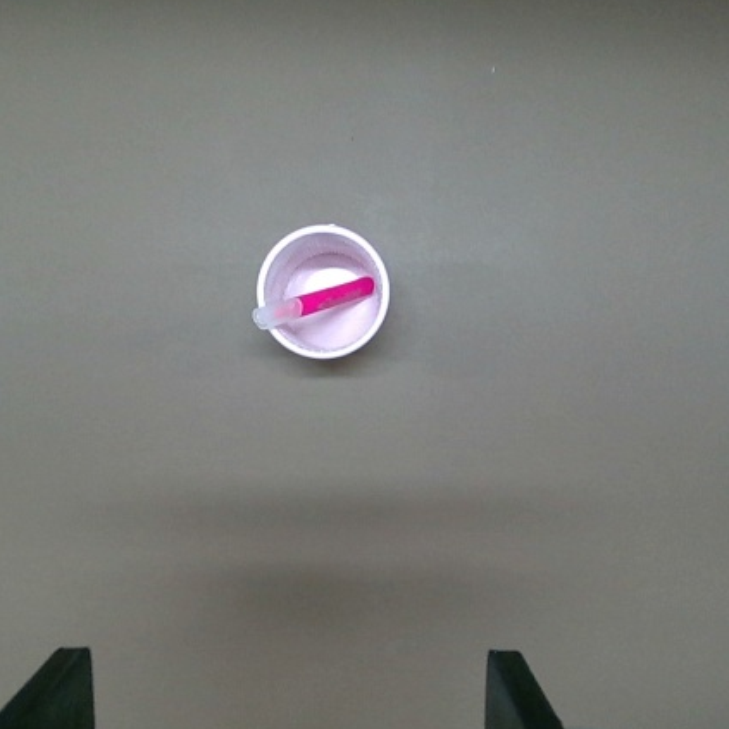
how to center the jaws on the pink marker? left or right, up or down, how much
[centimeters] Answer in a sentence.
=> Go 1.9cm to the left and 10.7cm up.
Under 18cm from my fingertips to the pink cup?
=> no
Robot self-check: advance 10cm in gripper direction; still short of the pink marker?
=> yes
